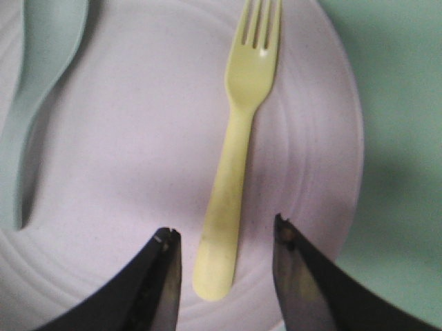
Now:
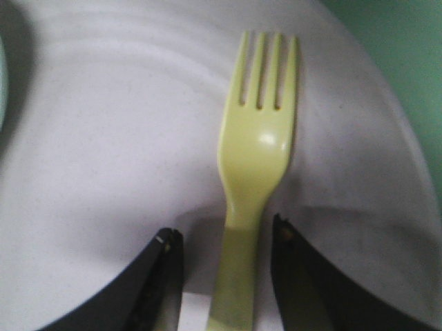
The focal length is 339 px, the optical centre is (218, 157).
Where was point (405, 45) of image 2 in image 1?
[350, 14]
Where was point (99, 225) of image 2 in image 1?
[137, 128]
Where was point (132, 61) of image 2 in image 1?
[170, 12]
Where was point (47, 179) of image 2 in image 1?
[103, 92]
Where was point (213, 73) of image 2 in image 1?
[225, 23]
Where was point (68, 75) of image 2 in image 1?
[125, 19]
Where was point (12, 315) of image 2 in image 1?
[66, 193]
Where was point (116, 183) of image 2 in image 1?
[152, 97]
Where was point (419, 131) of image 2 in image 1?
[357, 71]
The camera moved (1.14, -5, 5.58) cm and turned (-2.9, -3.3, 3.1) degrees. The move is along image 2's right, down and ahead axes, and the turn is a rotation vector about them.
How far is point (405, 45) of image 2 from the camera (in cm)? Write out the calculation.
Match in image 1: (350, 14)
Lens distortion: small
With the camera's turn undone = (350, 14) rotated by (2.9, 3.3, -3.1) degrees = (368, -18)
Parallax in y = -18 - 45 = -63 px
Pixels from centre = -18 - 157 = -175 px
Depth = (focal length * move down - pixels from centre * move ahead) / parallax = (339 * (-5) - (-175) * 5.58) / (-63) = (-1695 - (-976.5)) / (-63) = -718.5 / (-63) = 11.4 cm
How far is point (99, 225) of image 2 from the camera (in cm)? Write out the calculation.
Match in image 1: (137, 128)
Lens distortion: small
With the camera's turn undone = (137, 128) rotated by (2.9, 3.3, -3.1) degrees = (155, 115)
Parallax in y = 115 - 225 = -110 px
Pixels from centre = 115 - 157 = -42 px
Depth = (focal length * move down - pixels from centre * move ahead) / parallax = (339 * (-5) - (-42) * 5.58) / (-110) = (-1695 - (-234.36)) / (-110) = -1460.64 / (-110) = 13.3 cm
